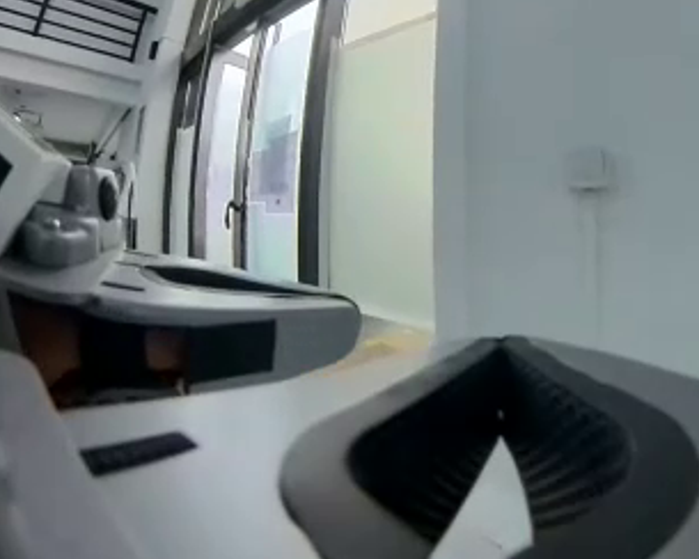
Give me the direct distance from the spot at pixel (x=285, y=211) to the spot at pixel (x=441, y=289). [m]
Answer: About 1.24 meters
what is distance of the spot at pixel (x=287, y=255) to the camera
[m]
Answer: About 1.89 meters
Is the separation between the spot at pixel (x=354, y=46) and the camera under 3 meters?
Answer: Yes
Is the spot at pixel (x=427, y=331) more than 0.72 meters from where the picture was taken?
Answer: Yes
